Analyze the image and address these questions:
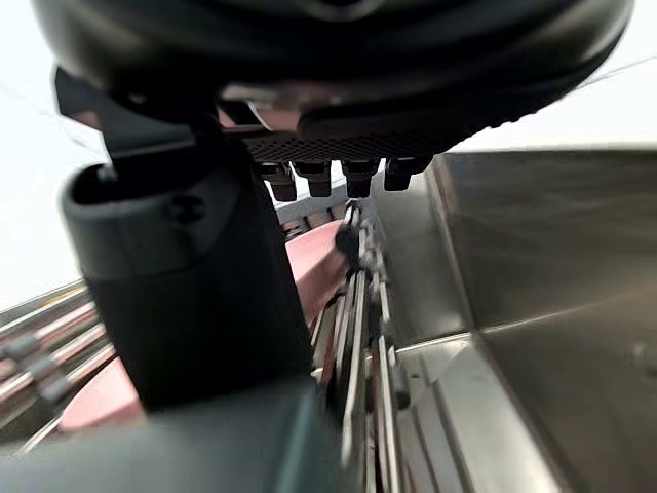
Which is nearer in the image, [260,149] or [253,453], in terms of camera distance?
[253,453]

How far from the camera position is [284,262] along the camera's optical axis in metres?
0.069

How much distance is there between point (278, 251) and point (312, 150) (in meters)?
0.029

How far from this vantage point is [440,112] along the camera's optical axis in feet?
0.197

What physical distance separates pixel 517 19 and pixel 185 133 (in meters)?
0.053

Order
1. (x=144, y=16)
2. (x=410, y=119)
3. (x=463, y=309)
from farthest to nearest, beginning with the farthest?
(x=463, y=309)
(x=410, y=119)
(x=144, y=16)

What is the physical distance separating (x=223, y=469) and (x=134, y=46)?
60 millimetres

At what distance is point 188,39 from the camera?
43mm

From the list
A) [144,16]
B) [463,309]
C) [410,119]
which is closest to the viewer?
[144,16]

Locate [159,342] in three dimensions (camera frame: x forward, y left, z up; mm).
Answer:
(52, 29, -15)

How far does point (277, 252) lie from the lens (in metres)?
0.065

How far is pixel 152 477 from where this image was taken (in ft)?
0.136

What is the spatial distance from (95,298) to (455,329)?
333 mm

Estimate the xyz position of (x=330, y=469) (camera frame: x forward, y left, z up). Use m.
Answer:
(0.052, 0.001, -0.037)

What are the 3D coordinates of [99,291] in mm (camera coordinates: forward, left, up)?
(49, 37, -6)

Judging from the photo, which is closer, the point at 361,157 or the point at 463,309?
the point at 361,157

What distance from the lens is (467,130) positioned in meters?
0.068

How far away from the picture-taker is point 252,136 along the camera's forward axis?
6.7cm

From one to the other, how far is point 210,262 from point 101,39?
3.5 centimetres

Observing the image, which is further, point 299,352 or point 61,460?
point 299,352

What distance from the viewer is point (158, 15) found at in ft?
0.135

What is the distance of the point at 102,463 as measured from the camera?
0.042m

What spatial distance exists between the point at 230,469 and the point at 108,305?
0.102 ft
